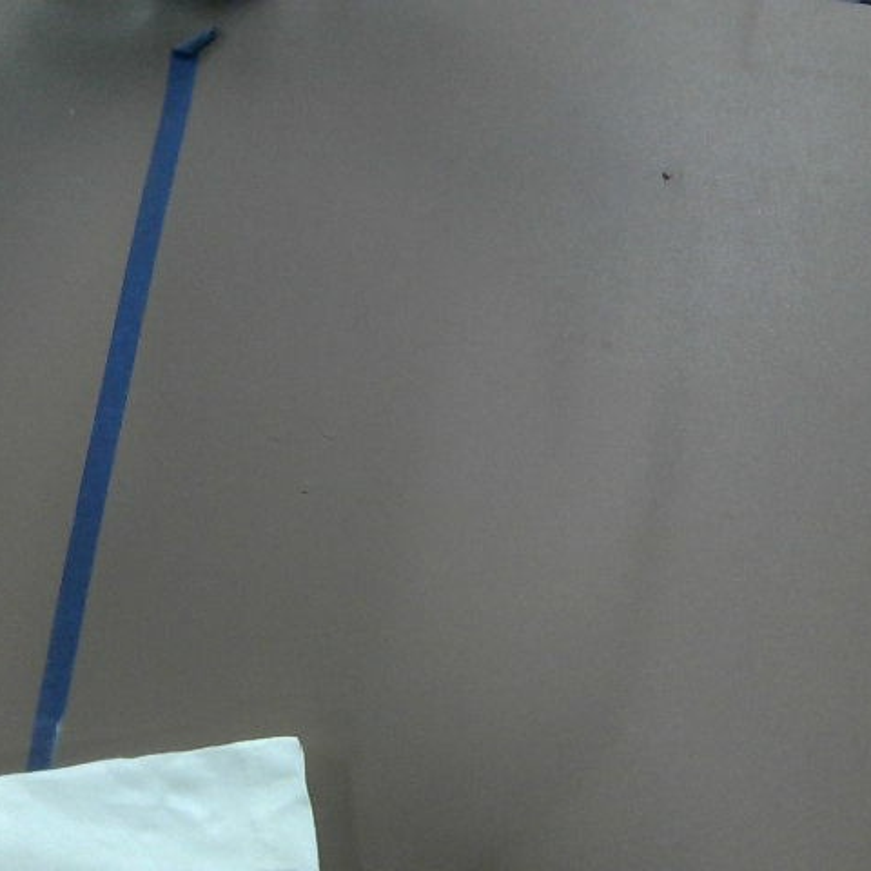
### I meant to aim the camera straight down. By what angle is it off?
7°

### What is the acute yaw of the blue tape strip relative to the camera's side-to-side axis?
80°

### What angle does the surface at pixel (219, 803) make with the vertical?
82°

